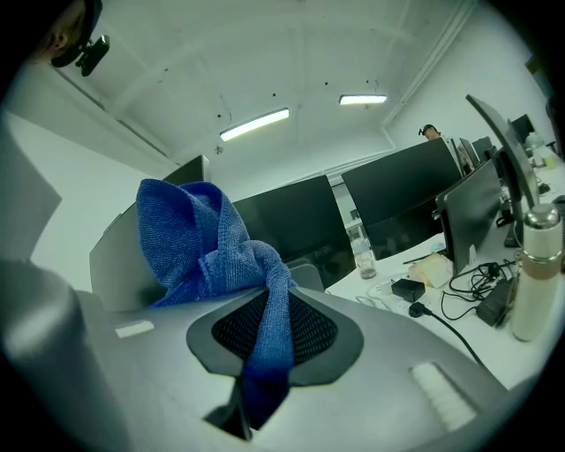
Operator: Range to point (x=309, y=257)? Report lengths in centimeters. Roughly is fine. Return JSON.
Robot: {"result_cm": 41}
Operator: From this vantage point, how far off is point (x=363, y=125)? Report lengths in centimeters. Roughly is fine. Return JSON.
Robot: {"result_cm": 285}
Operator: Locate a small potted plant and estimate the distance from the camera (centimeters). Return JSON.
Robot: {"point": null, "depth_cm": null}
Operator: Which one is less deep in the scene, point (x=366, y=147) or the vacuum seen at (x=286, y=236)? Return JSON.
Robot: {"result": null}
